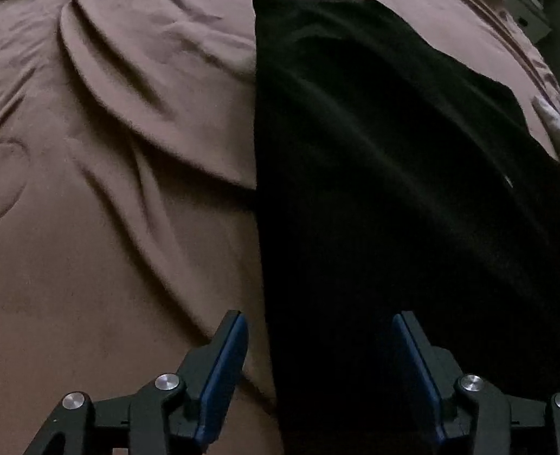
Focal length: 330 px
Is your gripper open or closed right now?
My gripper is open, with its fingers spread apart.
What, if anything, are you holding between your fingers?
I'm not holding anything between my fingers.
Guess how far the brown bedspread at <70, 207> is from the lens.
15.6 cm
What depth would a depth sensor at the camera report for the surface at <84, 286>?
14.7 cm
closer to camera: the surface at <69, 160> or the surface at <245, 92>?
The surface at <69, 160>
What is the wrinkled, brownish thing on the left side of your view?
A piece of fabric, like a bedspread or blanket.
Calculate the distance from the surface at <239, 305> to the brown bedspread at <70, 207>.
10.7 cm
